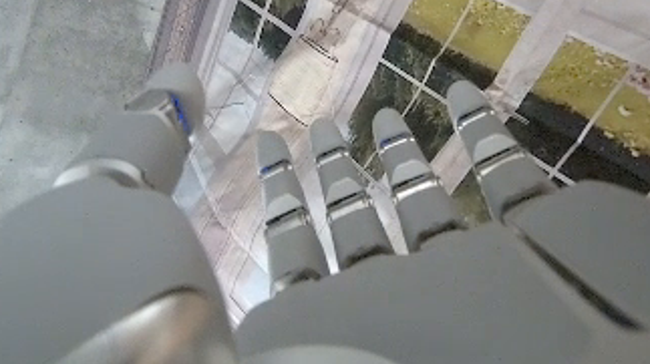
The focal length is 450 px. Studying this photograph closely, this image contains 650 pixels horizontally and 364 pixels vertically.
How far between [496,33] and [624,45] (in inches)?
5.14

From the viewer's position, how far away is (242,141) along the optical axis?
783mm

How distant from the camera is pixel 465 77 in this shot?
21.57 inches

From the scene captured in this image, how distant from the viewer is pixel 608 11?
1.517 feet

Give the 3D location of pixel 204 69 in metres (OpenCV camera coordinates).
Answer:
(-0.246, -0.212, 0.891)

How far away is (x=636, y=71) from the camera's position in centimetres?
44.2

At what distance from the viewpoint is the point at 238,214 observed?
0.732 metres

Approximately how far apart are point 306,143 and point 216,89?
0.911 ft

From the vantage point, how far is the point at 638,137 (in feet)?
1.418

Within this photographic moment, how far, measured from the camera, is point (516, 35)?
1.696 feet

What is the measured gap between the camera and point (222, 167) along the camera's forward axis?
794mm

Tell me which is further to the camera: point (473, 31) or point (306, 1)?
point (306, 1)

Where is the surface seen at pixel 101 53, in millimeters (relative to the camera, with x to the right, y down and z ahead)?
(-514, -273, 999)

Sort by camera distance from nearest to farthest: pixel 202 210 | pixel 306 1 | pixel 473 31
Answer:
pixel 473 31 → pixel 306 1 → pixel 202 210

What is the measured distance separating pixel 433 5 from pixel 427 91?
106mm

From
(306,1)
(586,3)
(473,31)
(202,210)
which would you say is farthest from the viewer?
(202,210)

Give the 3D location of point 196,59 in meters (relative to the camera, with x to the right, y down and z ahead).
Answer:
(-0.268, -0.236, 0.909)

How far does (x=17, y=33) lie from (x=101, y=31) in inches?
6.42

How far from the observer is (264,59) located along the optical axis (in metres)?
0.781

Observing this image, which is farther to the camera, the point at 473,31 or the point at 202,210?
the point at 202,210

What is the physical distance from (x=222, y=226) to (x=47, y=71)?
0.547 metres

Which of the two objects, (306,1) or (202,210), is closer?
(306,1)

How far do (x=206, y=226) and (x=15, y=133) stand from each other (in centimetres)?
54.3
